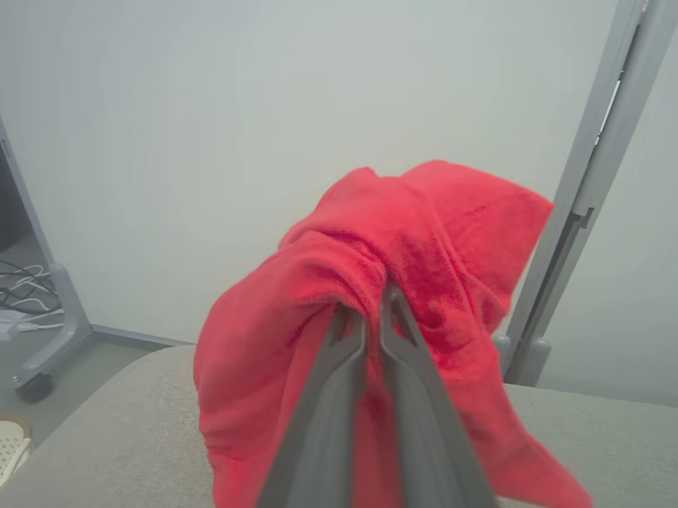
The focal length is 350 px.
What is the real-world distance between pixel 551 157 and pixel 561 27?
15.1 cm

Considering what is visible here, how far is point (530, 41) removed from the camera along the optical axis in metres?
0.392

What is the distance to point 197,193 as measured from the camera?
0.605m

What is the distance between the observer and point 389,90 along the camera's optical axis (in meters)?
0.457

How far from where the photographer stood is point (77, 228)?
2.348 ft

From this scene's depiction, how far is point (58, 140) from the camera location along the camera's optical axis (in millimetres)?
622

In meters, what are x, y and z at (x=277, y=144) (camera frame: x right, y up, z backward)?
(-0.089, 0.160, -0.530)

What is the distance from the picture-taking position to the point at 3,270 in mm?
1167

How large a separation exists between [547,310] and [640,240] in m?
0.177

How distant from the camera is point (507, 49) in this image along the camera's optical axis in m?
0.402

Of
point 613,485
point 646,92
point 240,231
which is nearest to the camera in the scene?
point 613,485

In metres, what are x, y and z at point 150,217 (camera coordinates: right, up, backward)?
(-0.334, 0.064, -0.655)

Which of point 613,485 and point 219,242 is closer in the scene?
point 613,485

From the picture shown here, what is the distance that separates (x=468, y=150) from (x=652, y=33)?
247 mm

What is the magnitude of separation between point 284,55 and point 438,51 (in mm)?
198

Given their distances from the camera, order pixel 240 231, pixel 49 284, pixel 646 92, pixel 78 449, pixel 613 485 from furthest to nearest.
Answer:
pixel 49 284 > pixel 240 231 > pixel 646 92 > pixel 78 449 > pixel 613 485

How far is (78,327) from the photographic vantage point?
0.838 metres

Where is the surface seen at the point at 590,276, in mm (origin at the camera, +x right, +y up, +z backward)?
(405, -35, -514)

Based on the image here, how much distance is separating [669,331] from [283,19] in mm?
764

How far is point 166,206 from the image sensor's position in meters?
0.633

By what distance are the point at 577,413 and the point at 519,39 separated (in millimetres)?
428

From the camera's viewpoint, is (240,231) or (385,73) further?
(240,231)
